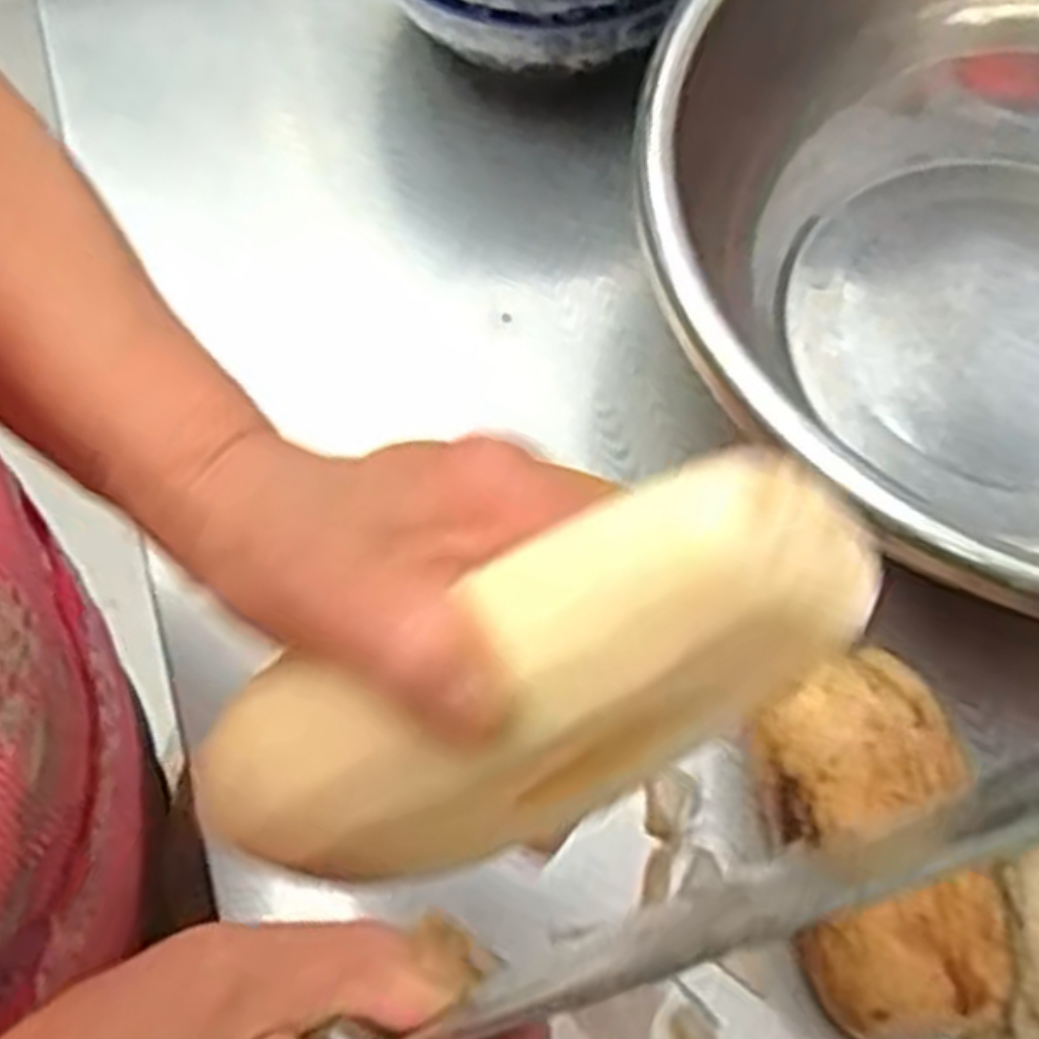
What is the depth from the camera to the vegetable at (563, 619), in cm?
28.8
